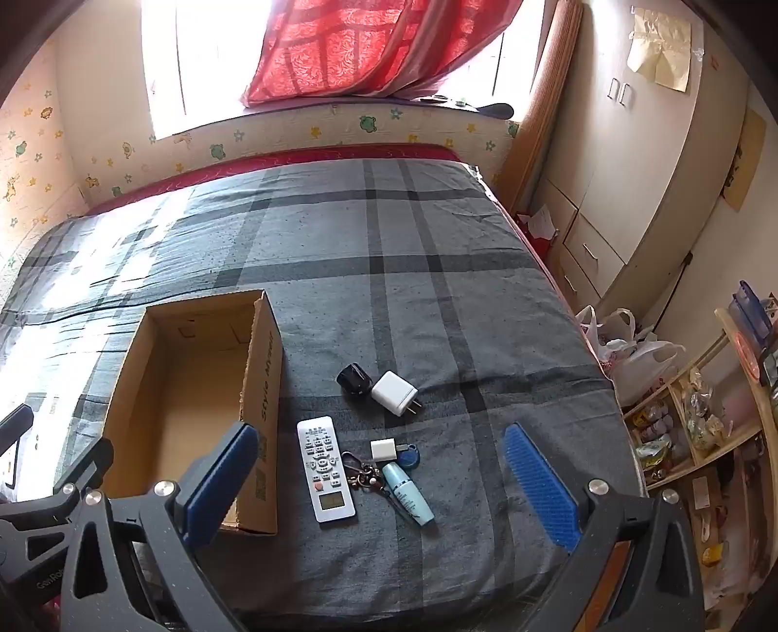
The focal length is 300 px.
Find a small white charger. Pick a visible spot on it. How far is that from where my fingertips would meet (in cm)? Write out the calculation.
Where the fingertips would meet: pixel (385, 420), depth ≈ 12.9 cm
Small white charger: pixel (390, 391), depth ≈ 39.3 cm
Ahead = object depth - fingertip depth = 39.3 - 12.9 = 26.4 cm
Right of the fingertips ≈ 0.8 cm
Down from the fingertips ≈ 3.5 cm
Total distance = √(ahead² + right² + down²) = √(26.4² + 0.8² + 3.5²) = 26.6 cm
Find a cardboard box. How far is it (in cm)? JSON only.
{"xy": [201, 367], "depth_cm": 42.1}
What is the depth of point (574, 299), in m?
1.149
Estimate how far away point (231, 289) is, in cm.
53.0
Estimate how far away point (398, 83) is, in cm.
88.9
